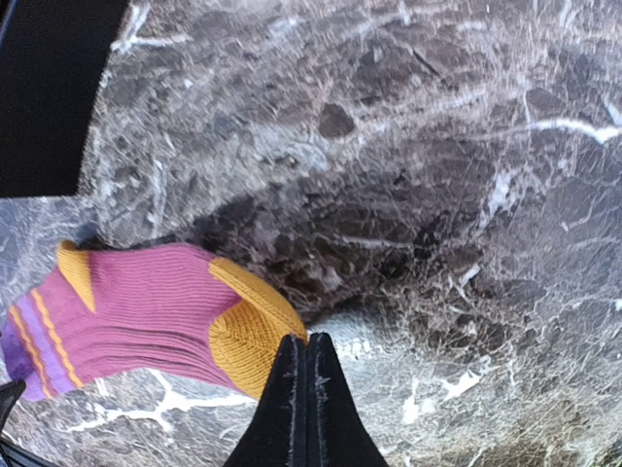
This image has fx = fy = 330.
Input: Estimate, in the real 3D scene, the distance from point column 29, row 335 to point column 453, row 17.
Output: Approximately 13.7 inches
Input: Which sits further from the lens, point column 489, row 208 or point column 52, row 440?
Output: Point column 52, row 440
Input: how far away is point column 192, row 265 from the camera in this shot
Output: Approximately 5.7 inches
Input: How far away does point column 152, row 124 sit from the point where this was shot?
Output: Approximately 6.2 inches
